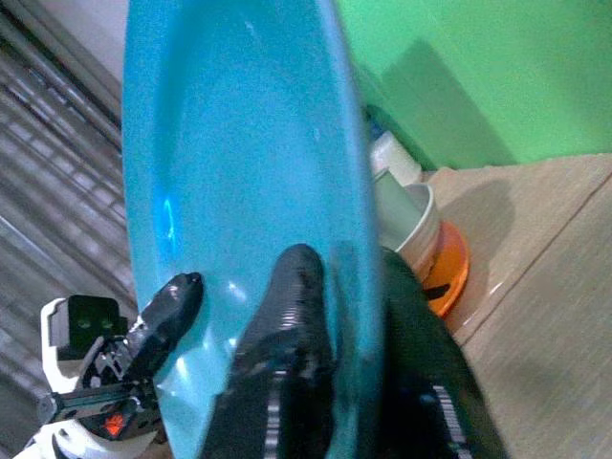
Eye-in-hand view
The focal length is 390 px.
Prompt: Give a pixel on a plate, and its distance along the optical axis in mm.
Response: x=239, y=144, 146 millimetres

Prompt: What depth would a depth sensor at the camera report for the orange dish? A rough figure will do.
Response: 372 millimetres

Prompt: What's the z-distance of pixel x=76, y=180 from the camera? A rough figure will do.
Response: 1122 millimetres

